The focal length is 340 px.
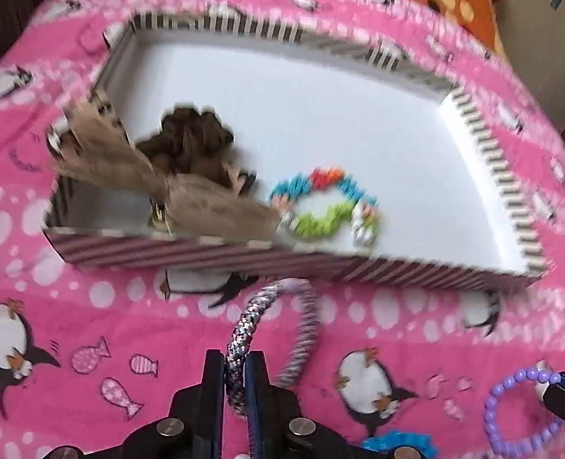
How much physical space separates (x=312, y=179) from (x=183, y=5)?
0.26m

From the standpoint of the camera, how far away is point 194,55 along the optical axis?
0.876ft

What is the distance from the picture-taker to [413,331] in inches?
7.53

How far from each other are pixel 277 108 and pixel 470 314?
20.6 centimetres

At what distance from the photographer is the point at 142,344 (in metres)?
0.15

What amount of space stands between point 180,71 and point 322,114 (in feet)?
0.39

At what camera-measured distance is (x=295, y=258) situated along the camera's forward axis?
0.521 feet

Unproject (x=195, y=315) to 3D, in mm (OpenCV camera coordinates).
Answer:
(-43, 42, 161)

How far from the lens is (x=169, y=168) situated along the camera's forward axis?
164mm

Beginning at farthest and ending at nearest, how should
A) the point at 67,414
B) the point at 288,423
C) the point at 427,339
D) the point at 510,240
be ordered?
1. the point at 510,240
2. the point at 427,339
3. the point at 67,414
4. the point at 288,423

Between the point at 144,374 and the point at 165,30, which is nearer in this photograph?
the point at 144,374

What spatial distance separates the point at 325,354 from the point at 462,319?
0.363ft

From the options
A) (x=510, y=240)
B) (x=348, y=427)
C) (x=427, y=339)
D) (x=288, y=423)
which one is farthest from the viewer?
(x=510, y=240)

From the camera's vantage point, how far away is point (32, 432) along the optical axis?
10.6cm

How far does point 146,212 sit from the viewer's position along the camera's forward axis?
177 mm

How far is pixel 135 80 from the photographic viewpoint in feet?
0.76

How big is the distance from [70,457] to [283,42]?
1.075ft

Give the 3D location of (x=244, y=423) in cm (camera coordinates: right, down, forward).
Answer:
(-1.6, 9.1, 14.1)

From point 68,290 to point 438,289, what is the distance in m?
0.23

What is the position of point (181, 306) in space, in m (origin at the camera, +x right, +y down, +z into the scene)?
(-0.050, 0.038, 0.161)

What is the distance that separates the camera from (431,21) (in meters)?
0.41

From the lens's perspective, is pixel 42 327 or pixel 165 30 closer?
pixel 42 327

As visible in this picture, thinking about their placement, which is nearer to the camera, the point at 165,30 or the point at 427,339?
the point at 427,339
